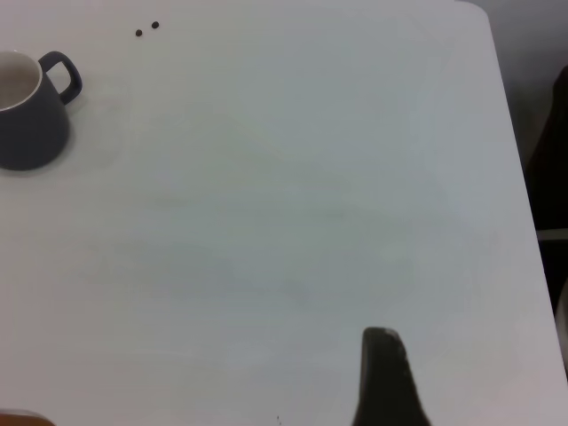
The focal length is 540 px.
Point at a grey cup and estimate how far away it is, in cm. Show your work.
Position in the image: (31, 124)
Edges: (41, 58), (41, 166)
Size in pixels = 166 − 58 = 108 px
Physical size ≈ 10.5 cm
Distance from the camera = focal length × physical size ÷ size in pixels = 540 × 10.5 ÷ 108 = 52.5 cm
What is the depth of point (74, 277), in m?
0.486
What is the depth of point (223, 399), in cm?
43.9
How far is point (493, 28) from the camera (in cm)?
79.3
